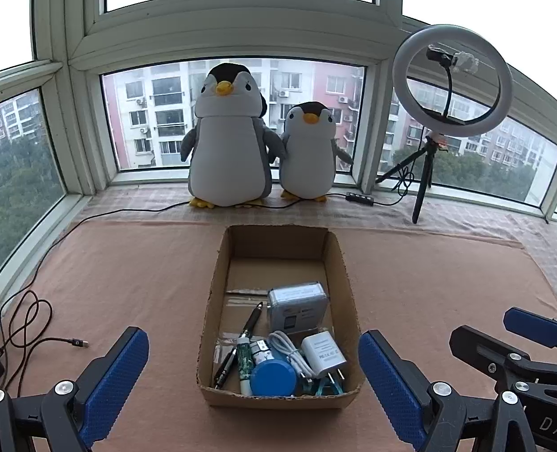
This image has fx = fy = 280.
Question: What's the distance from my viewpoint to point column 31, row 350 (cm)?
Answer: 25.3 centimetres

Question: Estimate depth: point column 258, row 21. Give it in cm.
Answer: 43.1 centimetres

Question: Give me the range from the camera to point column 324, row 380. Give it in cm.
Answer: 27.0 centimetres

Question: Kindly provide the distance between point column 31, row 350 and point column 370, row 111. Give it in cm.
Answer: 79.5 centimetres

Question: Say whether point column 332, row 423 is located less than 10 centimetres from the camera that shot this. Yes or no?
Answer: no

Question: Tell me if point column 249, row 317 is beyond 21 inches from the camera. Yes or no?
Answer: no

